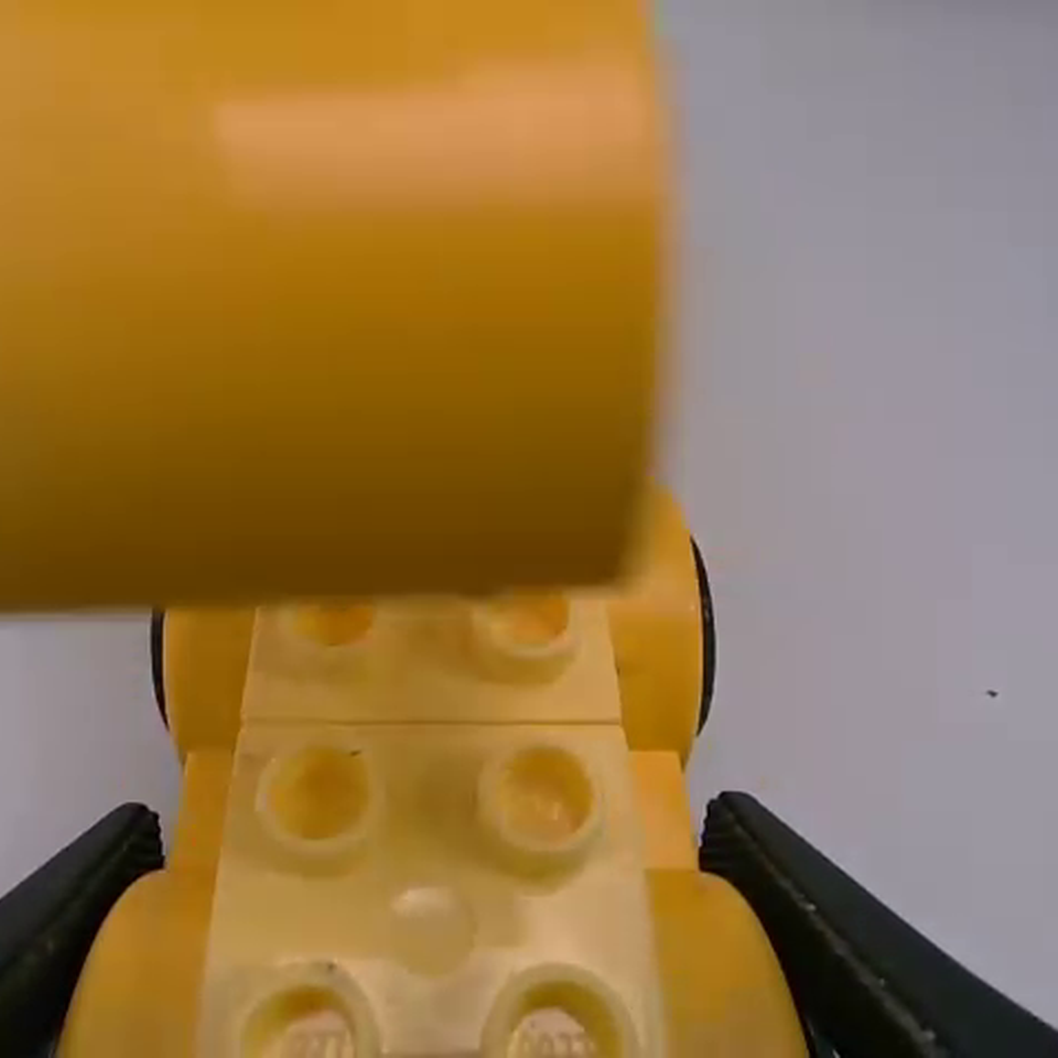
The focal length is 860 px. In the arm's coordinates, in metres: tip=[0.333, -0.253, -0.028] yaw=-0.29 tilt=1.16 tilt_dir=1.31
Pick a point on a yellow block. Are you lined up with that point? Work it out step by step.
Yellow block: at (234, 298)
Going straight down, the gripper lands at: (431, 849)
Gap right in the image ≈ -0.001 m
Gap up in the image ≈ -0.007 m, ignoring height (the point only appears above the landing spot because of the viewpoint)
Image right, in the arm's axes = (cos(yaw), sin(yaw)) = (cos(-0.29), sin(-0.29)) = (0.958, -0.286)
Image up, in the arm's axes = (-sin(yaw), cos(yaw)) = (0.286, 0.958)
Move = gap right × image right + gap up × image up = -0.001 × (0.958, -0.286) + (-0.007) × (0.286, 0.958) = (-0.003, -0.006) m
Goal = tip + move = (0.333, -0.253) + (-0.003, -0.006) = (0.330, -0.259) m
Length of the move = √((-0.003)² + (-0.006)²) = 0.007 m
Lined up (within 0.02 m)? 0.007 < 0.02, so yes
